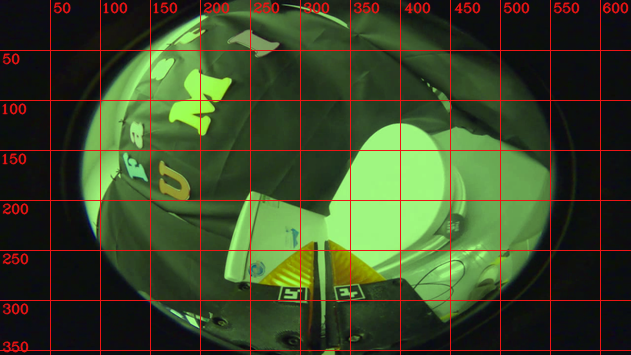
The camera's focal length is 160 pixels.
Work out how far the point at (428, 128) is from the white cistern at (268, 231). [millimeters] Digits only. 1099
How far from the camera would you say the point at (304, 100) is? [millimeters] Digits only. 813
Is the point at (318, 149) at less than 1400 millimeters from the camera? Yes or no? yes
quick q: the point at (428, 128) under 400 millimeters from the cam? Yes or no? no
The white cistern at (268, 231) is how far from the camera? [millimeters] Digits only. 438
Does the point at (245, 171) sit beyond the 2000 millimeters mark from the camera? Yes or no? no
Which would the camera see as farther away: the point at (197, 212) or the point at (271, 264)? point at (197, 212)
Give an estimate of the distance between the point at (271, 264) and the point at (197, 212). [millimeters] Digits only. 1027
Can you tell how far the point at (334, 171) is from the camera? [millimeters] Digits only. 1160
